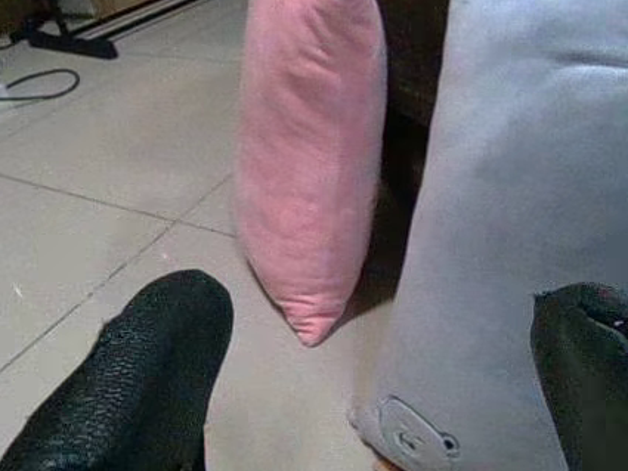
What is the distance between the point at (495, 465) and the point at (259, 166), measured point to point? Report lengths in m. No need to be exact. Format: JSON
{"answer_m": 0.37}
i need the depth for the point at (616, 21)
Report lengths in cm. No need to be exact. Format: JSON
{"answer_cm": 34}
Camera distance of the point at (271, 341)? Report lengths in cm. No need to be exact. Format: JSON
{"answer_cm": 66}
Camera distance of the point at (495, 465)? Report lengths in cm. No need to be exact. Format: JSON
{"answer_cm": 41}
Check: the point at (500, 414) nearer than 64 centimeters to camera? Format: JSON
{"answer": true}
